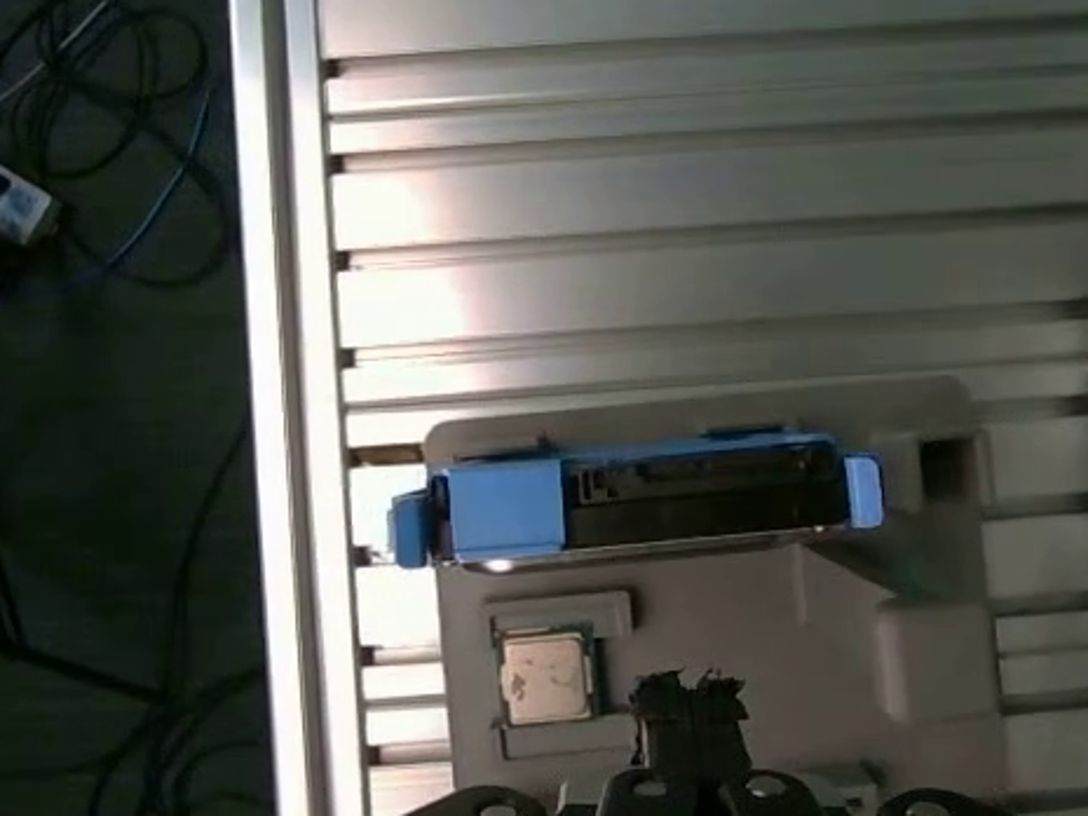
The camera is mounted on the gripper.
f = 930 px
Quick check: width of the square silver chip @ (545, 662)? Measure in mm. Maybe 34mm.
